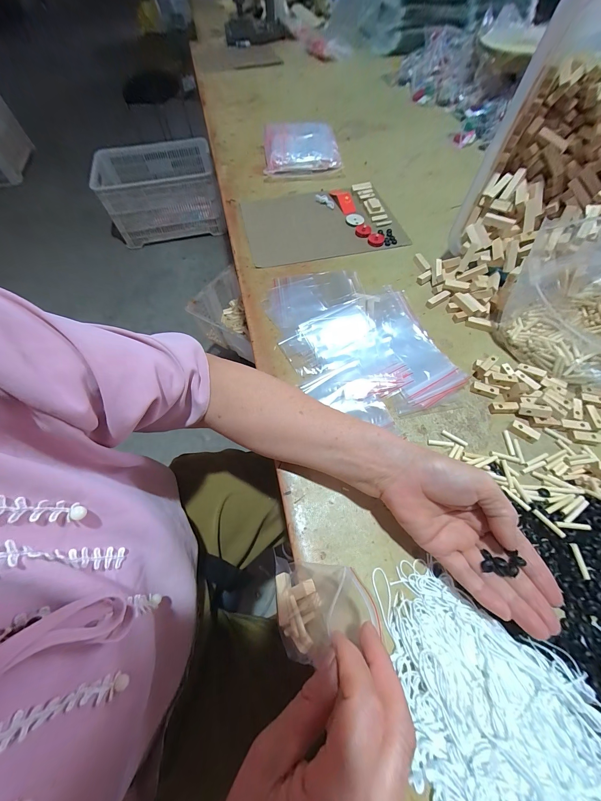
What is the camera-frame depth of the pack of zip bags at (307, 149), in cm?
70.8
